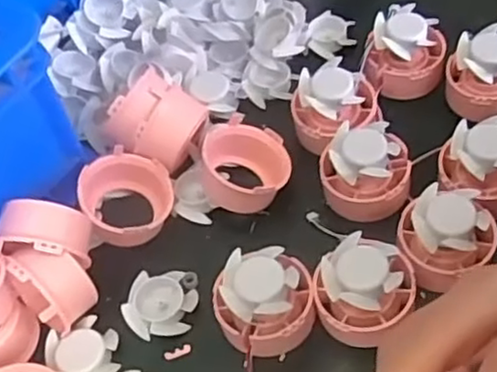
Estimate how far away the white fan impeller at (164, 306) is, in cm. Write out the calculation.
Edge pixels: (120, 306), (197, 305)
Actual size ≈ 4.3 cm
Size in the image = √((197 − 120)² + (306 − 305)²) = 77 px
Focal length ≈ 670 px
Distance = focal length × actual size / size in the image = 670 × 4.3 / 77 = 37.4 cm
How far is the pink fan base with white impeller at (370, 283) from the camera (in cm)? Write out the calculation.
Edge pixels: (359, 231), (359, 348)
Actual size ≈ 6.3 cm
Size in the image = 348 − 231 = 117 px
Distance = focal length × actual size / size in the image = 670 × 6.3 / 117 = 36.1 cm
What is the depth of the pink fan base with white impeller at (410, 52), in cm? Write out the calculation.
Edge pixels: (406, 3), (406, 101)
Actual size ≈ 6.7 cm
Size in the image = 101 − 3 = 98 px
Distance = focal length × actual size / size in the image = 670 × 6.7 / 98 = 45.8 cm
